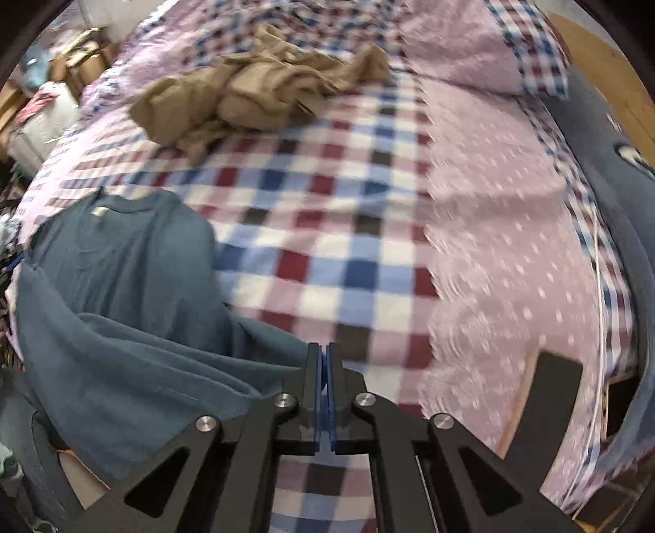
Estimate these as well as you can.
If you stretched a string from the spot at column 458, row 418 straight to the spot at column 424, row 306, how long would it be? About 8.3 centimeters, straight-line.
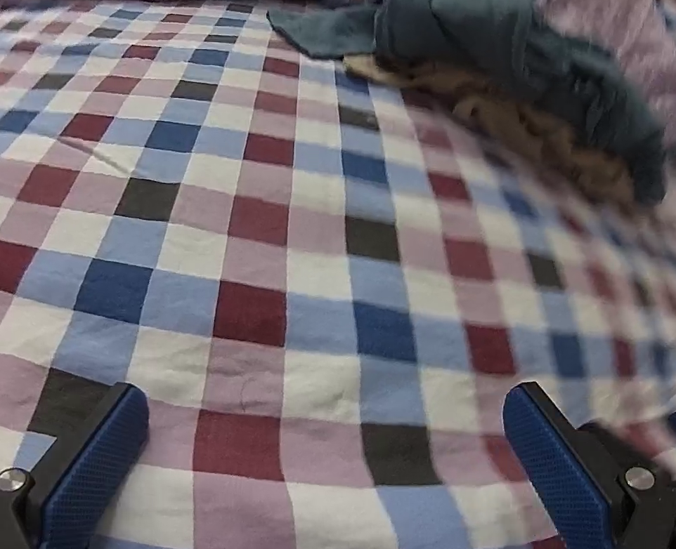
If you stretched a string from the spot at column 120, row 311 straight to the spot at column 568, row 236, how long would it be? About 24.8 centimeters, straight-line.
